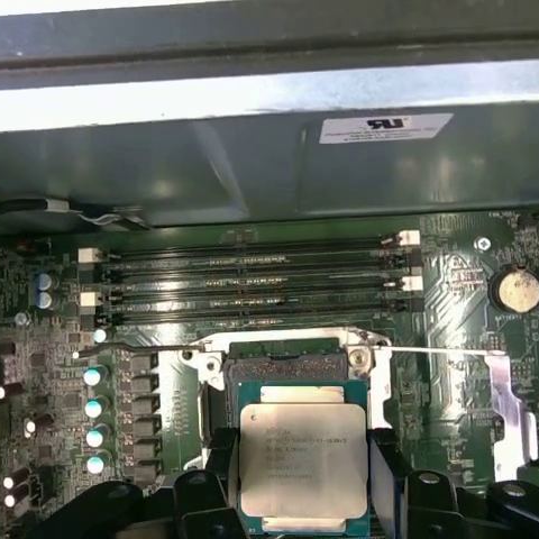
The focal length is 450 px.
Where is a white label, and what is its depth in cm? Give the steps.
Location: (423, 126)
Opposite edges: (322, 131), (445, 124)
Apparent size = sqrt((445 - 322)^2 + (131 - 124)^2) = 123 px
Real size: about 3.0 cm
Depth = focal length * real size / apparent size = 450 * 3.0 / 123 = 11.0 cm
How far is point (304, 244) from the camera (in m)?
0.22
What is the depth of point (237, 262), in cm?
21.7
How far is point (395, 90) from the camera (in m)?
0.07
